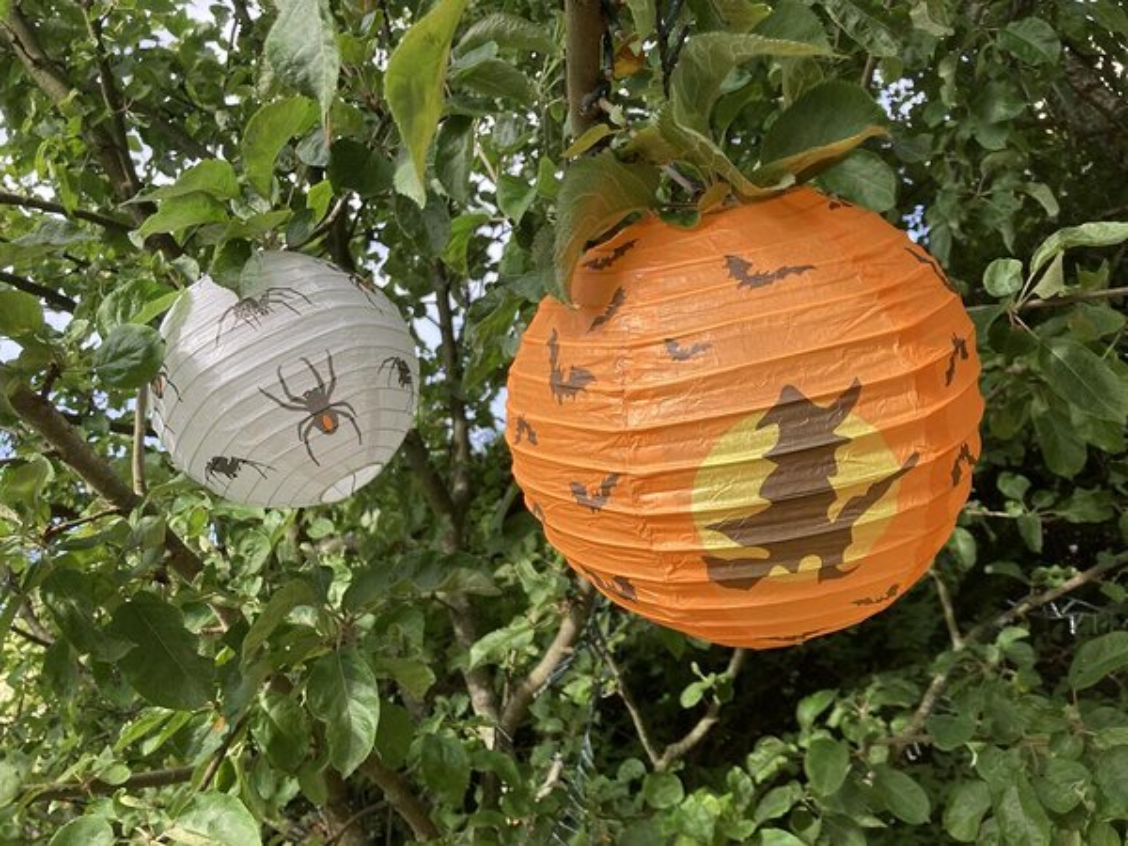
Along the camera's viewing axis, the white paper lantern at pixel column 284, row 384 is 96.8 cm out.
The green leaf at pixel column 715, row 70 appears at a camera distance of 81.8 cm.
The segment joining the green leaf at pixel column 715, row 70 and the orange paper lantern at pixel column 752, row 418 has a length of 19.2 cm.
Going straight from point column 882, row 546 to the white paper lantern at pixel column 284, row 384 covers 39.4 cm.
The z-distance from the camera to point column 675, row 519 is 82.5 cm.
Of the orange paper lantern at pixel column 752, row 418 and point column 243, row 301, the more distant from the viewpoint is point column 243, row 301.
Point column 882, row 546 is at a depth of 83.4 cm.
